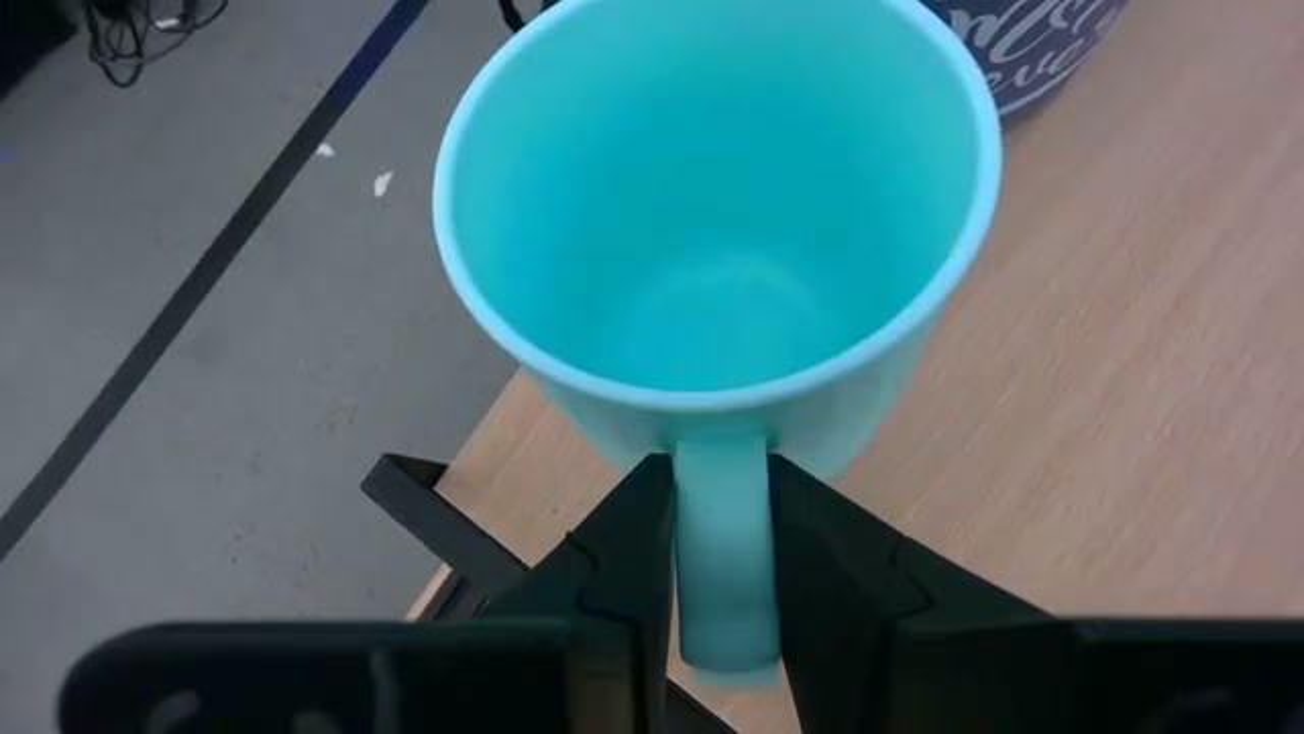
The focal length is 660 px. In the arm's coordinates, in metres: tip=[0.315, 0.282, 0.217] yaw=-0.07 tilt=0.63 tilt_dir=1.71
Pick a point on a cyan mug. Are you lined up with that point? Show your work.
Cyan mug: pixel (712, 204)
Going straight down, the gripper lands at: (717, 488)
Error right in the image ≈ -0.002 m
Error up in the image ≈ 0.065 m
Image right, in the arm's axes = (cos(yaw), sin(yaw)) = (cos(-0.07), sin(-0.07)) = (0.998, -0.070)
Image up, in the arm's axes = (-sin(yaw), cos(yaw)) = (0.070, 0.998)
Move = error right × image right + error up × image up = -0.002 × (0.998, -0.070) + 0.065 × (0.070, 0.998) = (0.003, 0.065) m
Goal = tip + move = (0.315, 0.282) + (0.003, 0.065) = (0.318, 0.347) m
Distance to move = √(0.003² + 0.065²) = 0.065 m
Lined up (within 0.02 m)? 0.065 ≥ 0.02, so no
